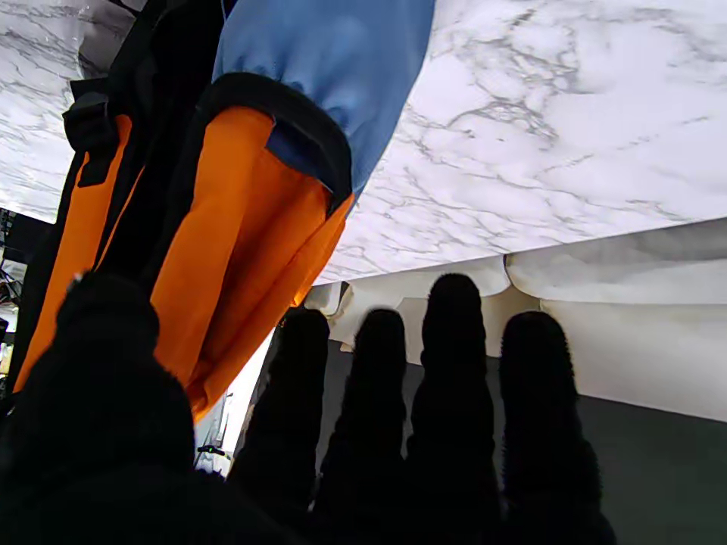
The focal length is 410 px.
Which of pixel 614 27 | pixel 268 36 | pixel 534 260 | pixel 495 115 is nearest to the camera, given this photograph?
pixel 268 36

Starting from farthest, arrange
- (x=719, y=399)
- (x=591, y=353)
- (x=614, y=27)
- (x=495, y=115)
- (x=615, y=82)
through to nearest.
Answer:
(x=591, y=353)
(x=719, y=399)
(x=495, y=115)
(x=615, y=82)
(x=614, y=27)

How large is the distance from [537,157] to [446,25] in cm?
13.9

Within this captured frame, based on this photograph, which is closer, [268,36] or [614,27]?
[268,36]

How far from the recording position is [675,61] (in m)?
0.230

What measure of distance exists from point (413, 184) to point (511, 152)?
0.336 ft

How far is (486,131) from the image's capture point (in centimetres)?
31.5

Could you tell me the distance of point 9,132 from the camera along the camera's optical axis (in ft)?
1.511

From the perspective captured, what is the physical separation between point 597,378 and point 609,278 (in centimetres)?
14.4

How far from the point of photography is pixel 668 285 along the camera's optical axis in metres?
0.553

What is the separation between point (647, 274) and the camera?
57.3 cm

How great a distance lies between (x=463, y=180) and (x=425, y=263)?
249 millimetres

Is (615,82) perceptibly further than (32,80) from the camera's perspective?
No

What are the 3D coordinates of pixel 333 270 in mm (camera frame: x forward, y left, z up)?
(761, 56, 2)

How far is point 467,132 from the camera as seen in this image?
0.319 metres

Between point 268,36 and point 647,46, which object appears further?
point 647,46

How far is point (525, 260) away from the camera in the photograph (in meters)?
0.709

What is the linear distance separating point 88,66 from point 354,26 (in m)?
0.294

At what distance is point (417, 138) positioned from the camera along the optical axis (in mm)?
338

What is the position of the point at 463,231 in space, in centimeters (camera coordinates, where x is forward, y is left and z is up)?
(48.6, -11.5, 4.7)

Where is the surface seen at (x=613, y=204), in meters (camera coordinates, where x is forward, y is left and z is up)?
(0.374, -0.220, 0.059)

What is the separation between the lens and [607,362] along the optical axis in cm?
58.9

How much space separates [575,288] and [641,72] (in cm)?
45.6
